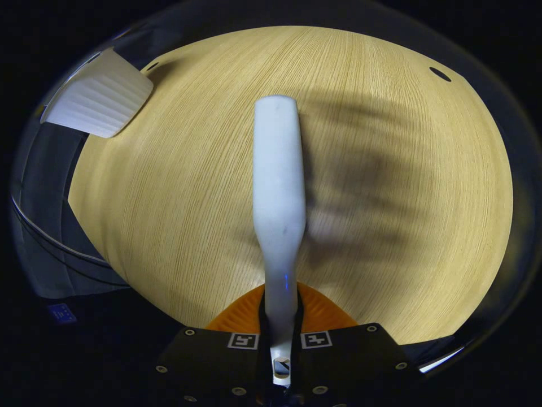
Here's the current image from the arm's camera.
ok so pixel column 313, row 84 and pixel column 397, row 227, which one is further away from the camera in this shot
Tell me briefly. pixel column 313, row 84
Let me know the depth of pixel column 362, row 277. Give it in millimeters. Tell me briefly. Roughly 139 millimeters.
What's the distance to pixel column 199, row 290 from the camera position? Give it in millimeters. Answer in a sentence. It's roughly 162 millimeters from the lens.
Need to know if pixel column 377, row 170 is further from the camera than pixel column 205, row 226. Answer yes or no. no
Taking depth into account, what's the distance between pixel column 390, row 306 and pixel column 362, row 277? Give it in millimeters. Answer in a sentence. I'd say 58 millimeters.
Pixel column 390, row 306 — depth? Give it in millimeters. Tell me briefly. 127 millimeters from the camera.
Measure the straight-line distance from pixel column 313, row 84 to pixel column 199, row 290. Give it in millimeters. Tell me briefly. Best guess: 284 millimeters.
